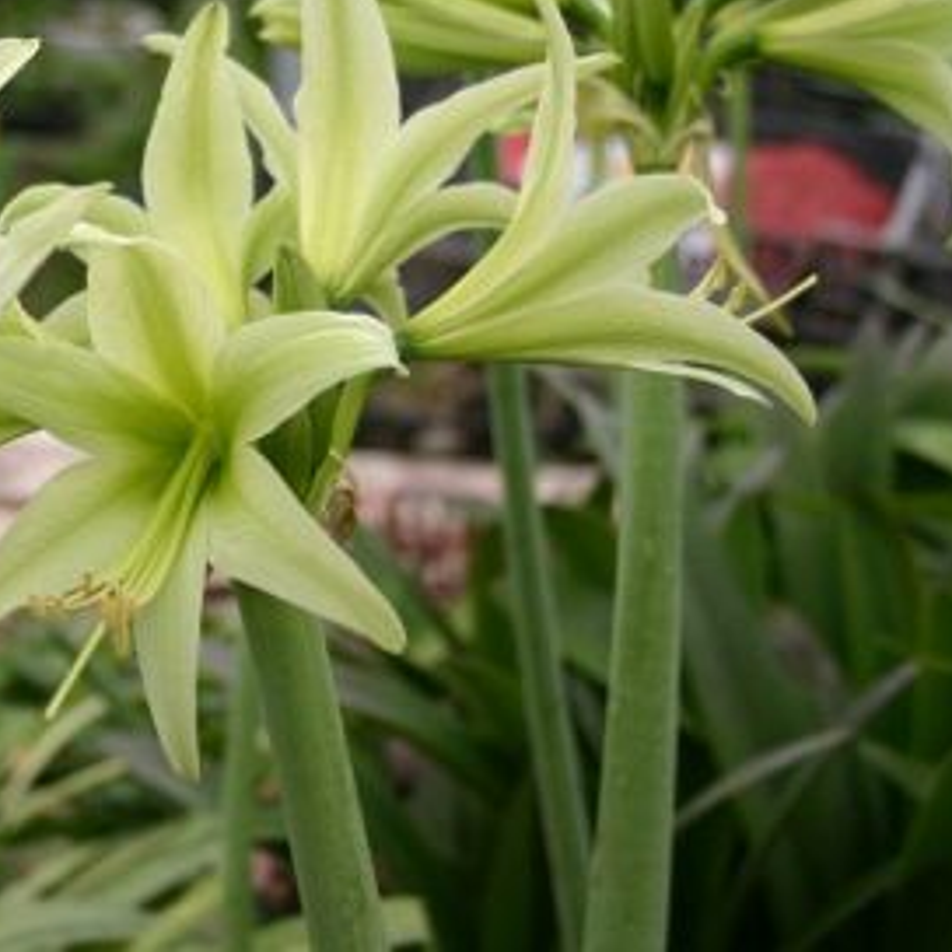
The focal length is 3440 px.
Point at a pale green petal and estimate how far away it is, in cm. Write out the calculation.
Pixel: (624, 337)
Endpoints: (411, 337), (803, 379)
Apparent span = sqrt((803 - 411)^2 + (379 - 337)^2) = 394 px
Physical span ≈ 7.7 cm
Distance from the camera = focal length * physical span / apparent span = 3440 * 7.7 / 394 = 67.2 cm
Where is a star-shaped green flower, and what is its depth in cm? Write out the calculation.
Pixel: (155, 467)
Endpoints: (99, 236), (197, 768)
Apparent span = sqrt((197 - 99)^2 + (768 - 236)^2) = 541 px
Physical span ≈ 10.4 cm
Distance from the camera = focal length * physical span / apparent span = 3440 * 10.4 / 541 = 66.1 cm
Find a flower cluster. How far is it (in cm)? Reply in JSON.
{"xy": [197, 320], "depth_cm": 65.5}
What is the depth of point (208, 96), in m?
0.68
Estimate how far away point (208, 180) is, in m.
0.69
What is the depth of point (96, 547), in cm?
66.9
